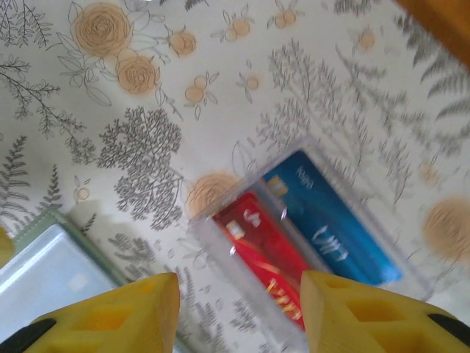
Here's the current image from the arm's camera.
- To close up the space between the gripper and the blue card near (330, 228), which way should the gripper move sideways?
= right
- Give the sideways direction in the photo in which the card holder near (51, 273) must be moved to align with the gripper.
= right
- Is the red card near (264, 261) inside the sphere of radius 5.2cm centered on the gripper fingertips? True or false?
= false
